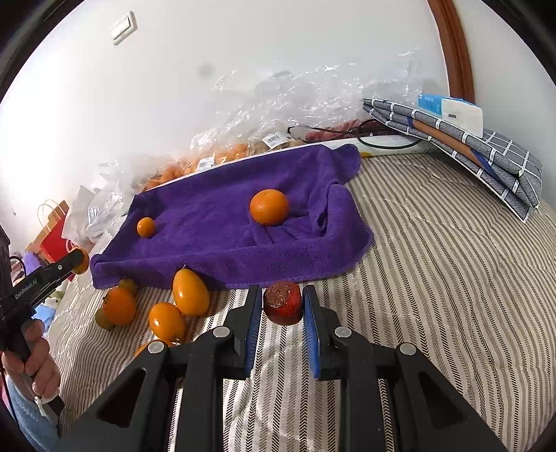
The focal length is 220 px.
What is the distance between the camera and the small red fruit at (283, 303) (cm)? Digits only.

10.3

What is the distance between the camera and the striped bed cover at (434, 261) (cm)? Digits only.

14.2

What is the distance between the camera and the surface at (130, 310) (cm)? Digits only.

17.4

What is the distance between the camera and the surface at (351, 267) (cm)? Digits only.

16.6

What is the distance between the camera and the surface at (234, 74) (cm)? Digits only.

39.4

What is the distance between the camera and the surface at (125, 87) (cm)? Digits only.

38.7

